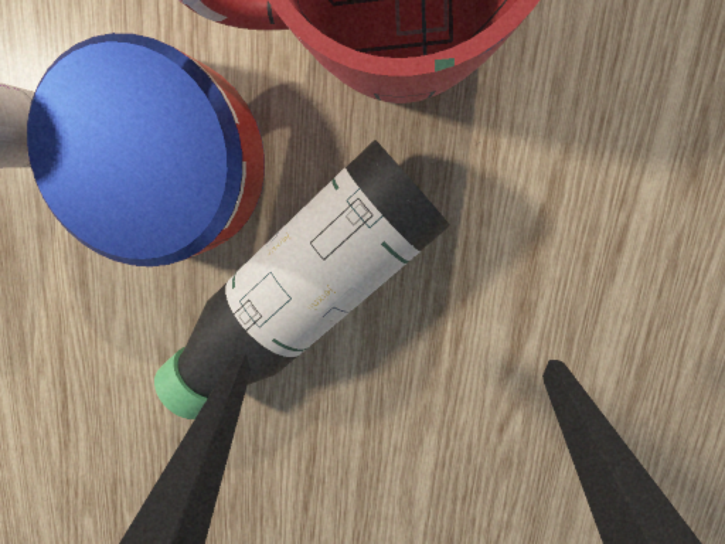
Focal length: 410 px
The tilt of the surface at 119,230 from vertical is 90 degrees.
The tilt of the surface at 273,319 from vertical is 85 degrees.
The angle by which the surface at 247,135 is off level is 90 degrees.
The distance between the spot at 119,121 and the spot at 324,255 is 89 mm.
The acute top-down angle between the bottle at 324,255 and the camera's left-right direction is 43 degrees.
